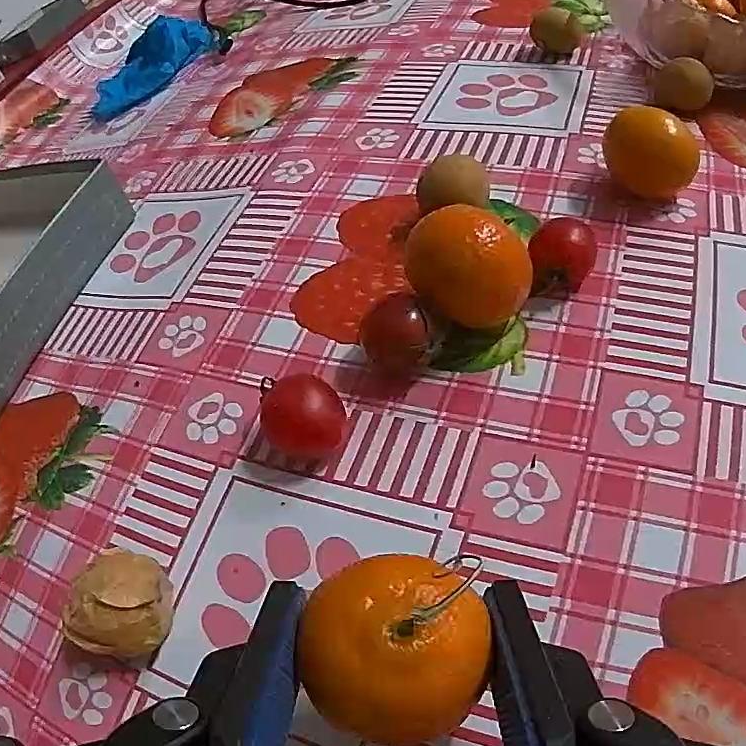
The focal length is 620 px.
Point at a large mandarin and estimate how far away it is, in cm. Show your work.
Location: (469, 264)
Opposite edges: (419, 221), (519, 309)
Apparent span = √((519 - 419)² + (309 - 221)²) = 133 px
Actual span ≈ 3.7 cm
Distance from the camera = focal length × actual span / apparent span = 620 × 3.7 / 133 = 17.2 cm
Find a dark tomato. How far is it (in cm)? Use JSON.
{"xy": [394, 332], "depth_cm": 16.9}
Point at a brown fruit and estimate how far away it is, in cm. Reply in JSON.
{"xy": [454, 184], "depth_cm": 19.4}
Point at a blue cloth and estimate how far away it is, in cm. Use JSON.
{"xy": [154, 62], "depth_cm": 35.5}
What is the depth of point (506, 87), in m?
0.258
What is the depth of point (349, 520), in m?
0.162
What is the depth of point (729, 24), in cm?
19.4
